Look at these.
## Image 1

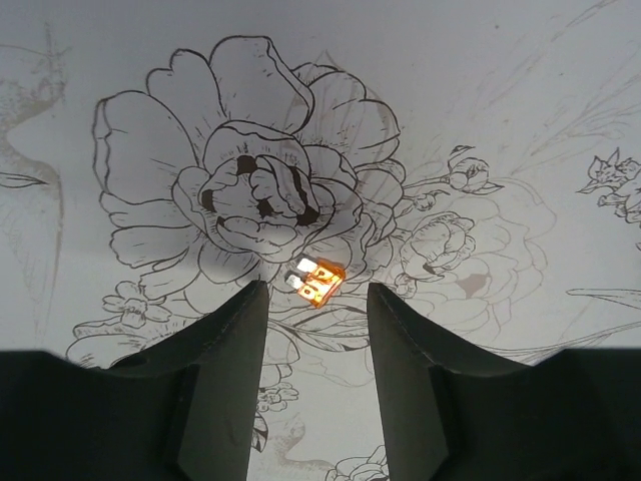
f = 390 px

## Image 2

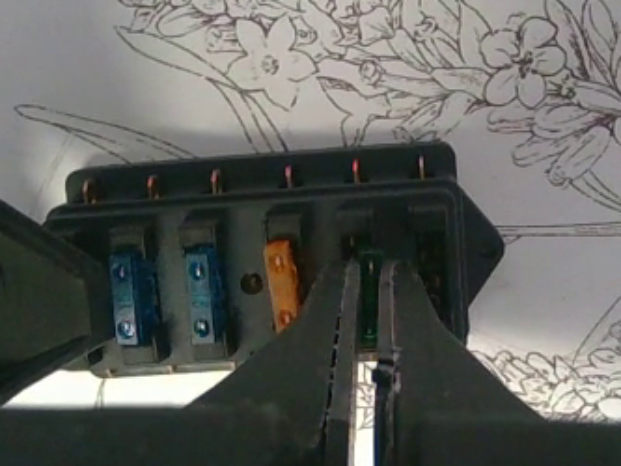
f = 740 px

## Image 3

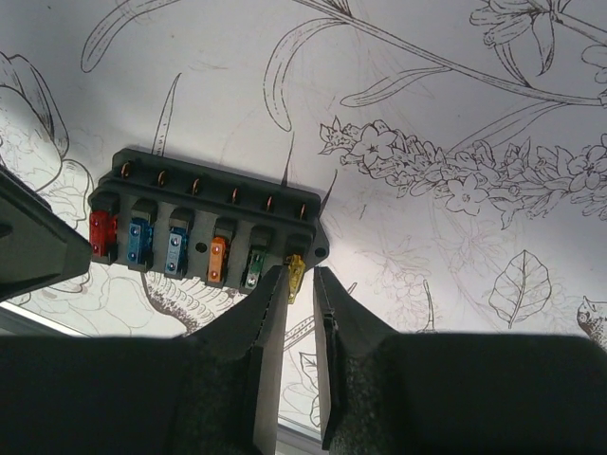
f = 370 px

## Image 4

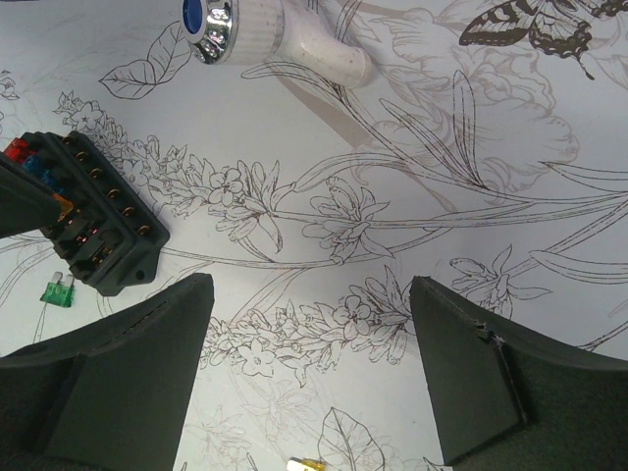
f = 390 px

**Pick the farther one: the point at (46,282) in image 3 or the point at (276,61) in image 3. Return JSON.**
{"estimate": "point at (276,61) in image 3"}

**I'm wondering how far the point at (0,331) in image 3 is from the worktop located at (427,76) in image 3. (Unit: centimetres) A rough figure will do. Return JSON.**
{"estimate_cm": 27}

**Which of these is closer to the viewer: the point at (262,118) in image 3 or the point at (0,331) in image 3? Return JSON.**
{"estimate": "point at (262,118) in image 3"}

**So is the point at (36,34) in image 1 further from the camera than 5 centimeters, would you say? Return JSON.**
{"estimate": true}

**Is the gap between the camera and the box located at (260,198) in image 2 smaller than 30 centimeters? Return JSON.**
{"estimate": true}

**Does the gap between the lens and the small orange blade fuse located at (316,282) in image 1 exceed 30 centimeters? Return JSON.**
{"estimate": false}

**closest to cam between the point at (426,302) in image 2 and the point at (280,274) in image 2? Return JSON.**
{"estimate": "point at (426,302) in image 2"}

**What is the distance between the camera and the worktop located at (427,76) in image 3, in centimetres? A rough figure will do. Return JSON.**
{"estimate_cm": 15}

